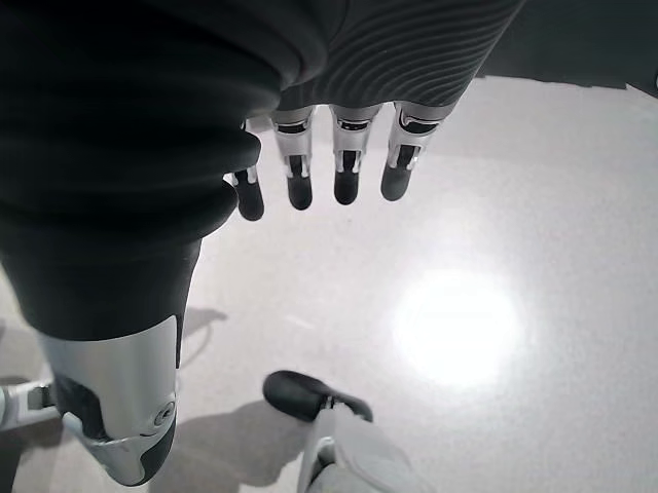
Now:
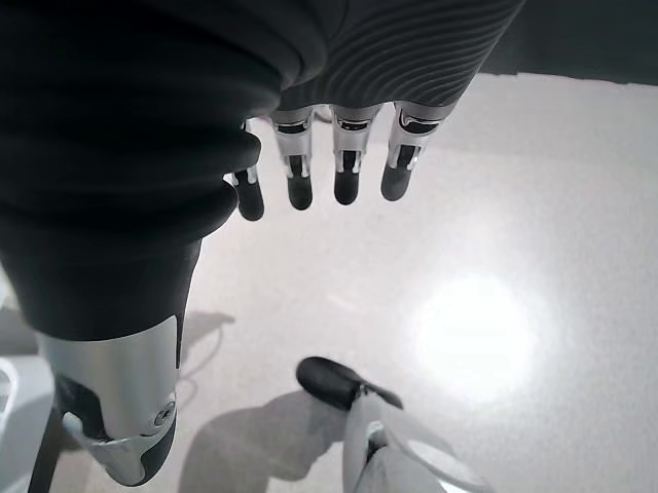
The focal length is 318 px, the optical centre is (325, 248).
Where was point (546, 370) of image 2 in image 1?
[512, 372]
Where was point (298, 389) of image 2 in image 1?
[265, 401]
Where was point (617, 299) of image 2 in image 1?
[580, 300]
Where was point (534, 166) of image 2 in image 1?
[501, 169]
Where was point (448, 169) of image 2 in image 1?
[417, 172]
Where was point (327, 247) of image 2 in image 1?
[296, 251]
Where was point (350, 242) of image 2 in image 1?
[319, 247]
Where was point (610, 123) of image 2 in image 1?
[575, 126]
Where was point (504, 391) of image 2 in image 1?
[471, 394]
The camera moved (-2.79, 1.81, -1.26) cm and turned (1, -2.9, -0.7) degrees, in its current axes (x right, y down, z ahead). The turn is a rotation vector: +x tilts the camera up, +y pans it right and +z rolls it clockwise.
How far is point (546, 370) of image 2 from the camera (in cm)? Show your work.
In image 1: (512, 372)
Lens distortion: small
Corrected for the turn = (512, 372) rotated by (-1, 2.9, 0.7) degrees = (534, 385)
Parallax in y = 385 - 370 = 15 px
Pixels from centre = 385 - 248 = 137 px
Depth = (focal length * move down - pixels from centre * move ahead) / parallax = (318 * 1.81 - 137 * (-1.26)) / 15 = (575.58 - (-172.62)) / 15 = 748.2 / 15 = 49.9 cm
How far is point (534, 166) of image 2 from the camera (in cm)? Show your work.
In image 1: (501, 169)
Lens distortion: small
Corrected for the turn = (501, 169) rotated by (-1, 2.9, 0.7) degrees = (523, 175)
Parallax in x = 523 - 534 = -11 px
Pixels from centre = 523 - 325 = 198 px
Depth = (focal length * move right - pixels from centre * move ahead) / parallax = (318 * (-2.79) - 198 * (-1.26)) / (-11) = (-887.22 - (-249.48)) / (-11) = -637.74 / (-11) = 58.0 cm
